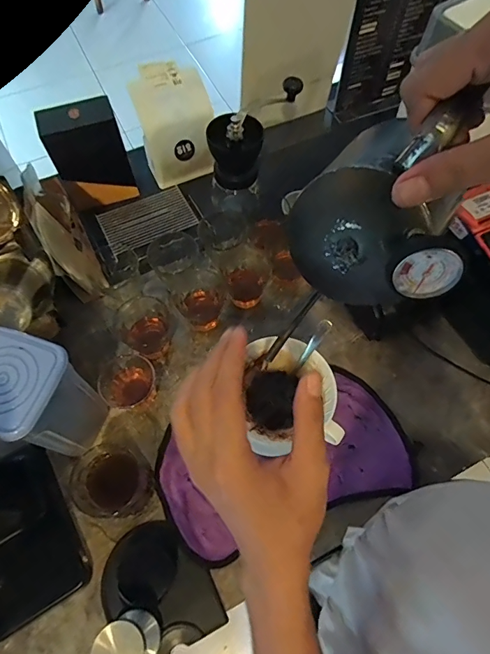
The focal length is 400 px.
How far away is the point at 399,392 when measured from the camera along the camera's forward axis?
23.31 inches

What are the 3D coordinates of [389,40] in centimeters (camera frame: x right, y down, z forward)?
(27.4, -54.3, 76.1)

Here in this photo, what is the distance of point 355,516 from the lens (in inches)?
20.56

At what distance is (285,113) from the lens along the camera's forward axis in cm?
82.8

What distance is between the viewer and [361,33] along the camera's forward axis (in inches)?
28.63

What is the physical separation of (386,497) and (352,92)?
2.511 feet

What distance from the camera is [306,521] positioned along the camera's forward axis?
25.4 centimetres

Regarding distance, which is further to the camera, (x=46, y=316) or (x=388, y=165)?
(x=46, y=316)

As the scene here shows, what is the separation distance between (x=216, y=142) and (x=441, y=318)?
446 millimetres

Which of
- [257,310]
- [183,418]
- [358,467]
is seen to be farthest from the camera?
[257,310]

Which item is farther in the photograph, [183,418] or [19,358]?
[19,358]

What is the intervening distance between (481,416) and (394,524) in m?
0.270

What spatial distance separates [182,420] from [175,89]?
63.0cm

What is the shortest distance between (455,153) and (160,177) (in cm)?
64.2

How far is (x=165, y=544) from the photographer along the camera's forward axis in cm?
49.0

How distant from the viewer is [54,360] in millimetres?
422

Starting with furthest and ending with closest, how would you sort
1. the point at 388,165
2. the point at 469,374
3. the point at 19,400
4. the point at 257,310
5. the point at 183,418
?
1. the point at 257,310
2. the point at 469,374
3. the point at 19,400
4. the point at 183,418
5. the point at 388,165

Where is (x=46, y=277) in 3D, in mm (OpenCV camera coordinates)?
(-276, -68, 558)

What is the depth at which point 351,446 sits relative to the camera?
21.78 inches

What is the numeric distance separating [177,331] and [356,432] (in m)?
0.313

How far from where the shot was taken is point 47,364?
0.420m

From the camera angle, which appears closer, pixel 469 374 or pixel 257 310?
pixel 469 374

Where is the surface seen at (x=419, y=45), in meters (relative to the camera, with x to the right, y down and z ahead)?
(0.211, -0.340, 0.485)
